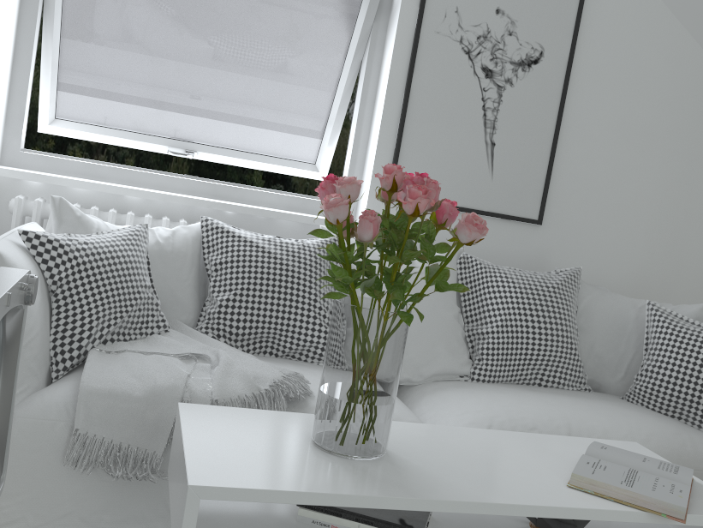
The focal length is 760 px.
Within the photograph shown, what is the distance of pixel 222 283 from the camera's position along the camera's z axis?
8.32 ft

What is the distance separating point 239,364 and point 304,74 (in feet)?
5.26

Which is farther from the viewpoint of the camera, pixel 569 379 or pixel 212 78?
pixel 212 78

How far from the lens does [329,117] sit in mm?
3437

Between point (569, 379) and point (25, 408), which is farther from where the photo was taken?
point (569, 379)

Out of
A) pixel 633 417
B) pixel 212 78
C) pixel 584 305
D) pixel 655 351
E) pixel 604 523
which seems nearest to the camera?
pixel 604 523

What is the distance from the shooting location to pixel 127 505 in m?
1.95

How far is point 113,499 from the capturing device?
1941mm

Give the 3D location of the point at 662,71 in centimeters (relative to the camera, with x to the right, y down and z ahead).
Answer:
(139, -86, 340)

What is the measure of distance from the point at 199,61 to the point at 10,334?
2.28 metres

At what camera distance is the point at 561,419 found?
7.89ft

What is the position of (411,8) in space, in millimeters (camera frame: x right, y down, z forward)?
(242, -1035, 3067)

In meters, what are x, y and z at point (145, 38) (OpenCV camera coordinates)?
(-0.85, -0.93, 3.11)

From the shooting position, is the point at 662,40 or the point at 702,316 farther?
the point at 662,40

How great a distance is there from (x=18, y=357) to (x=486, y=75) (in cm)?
248

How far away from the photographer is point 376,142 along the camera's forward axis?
10.2 feet

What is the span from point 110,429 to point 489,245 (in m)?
1.91

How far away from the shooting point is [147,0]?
119 inches

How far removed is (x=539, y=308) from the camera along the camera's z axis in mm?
2778

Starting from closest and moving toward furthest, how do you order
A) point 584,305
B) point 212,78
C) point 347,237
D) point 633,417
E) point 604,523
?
point 347,237
point 604,523
point 633,417
point 584,305
point 212,78

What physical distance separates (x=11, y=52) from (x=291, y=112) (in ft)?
3.83

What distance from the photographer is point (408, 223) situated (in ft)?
4.93

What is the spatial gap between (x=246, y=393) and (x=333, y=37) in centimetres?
177
